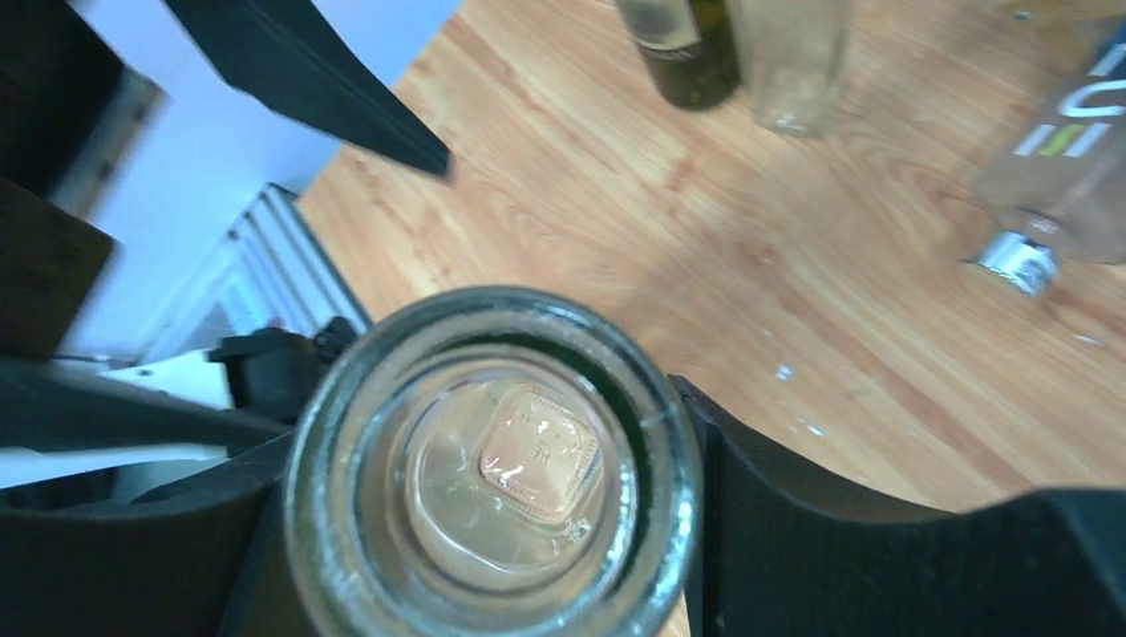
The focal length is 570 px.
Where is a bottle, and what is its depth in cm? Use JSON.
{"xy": [494, 477], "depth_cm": 10.0}
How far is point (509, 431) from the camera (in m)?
0.10
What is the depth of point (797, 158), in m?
0.41
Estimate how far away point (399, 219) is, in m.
0.56
